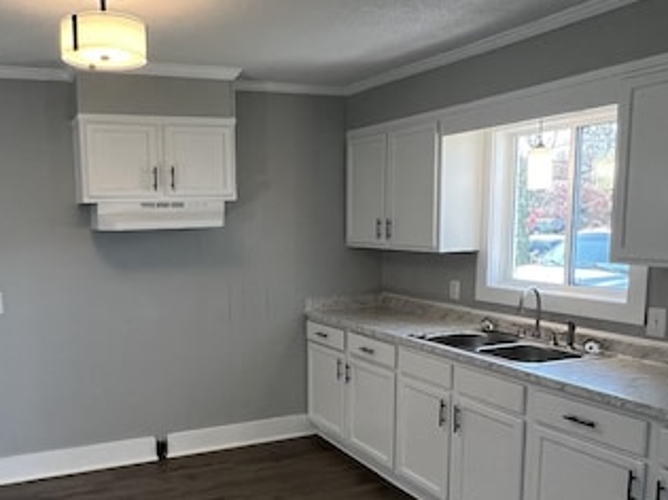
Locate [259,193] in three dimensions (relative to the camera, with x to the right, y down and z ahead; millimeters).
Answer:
(-517, -366, 4403)

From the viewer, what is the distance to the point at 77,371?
12.6 ft

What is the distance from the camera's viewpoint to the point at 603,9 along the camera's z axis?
3.06 metres

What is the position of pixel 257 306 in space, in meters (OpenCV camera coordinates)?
(-0.54, 0.39, 4.42)

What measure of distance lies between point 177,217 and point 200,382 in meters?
1.15

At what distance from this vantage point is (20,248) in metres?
3.65

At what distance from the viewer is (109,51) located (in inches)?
89.0

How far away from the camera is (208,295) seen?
13.9 feet

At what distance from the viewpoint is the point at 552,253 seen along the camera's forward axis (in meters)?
3.70

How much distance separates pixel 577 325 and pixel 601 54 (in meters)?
1.23

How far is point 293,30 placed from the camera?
321 centimetres

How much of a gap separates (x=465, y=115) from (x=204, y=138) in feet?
4.76

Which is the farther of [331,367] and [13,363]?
[331,367]

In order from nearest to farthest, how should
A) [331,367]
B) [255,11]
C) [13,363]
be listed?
[255,11]
[13,363]
[331,367]

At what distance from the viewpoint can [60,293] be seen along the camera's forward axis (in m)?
3.77

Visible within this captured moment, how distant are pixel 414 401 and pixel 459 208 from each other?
1.13 metres

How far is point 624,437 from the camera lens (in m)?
2.50

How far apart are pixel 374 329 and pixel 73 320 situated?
71.2 inches

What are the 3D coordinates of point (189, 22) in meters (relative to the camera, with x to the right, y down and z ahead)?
(-0.66, -1.01, 2.96)

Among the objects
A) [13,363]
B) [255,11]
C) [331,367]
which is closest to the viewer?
[255,11]

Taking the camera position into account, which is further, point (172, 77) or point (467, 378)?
point (172, 77)

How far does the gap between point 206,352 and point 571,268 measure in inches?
86.8

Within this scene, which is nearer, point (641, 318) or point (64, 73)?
point (641, 318)
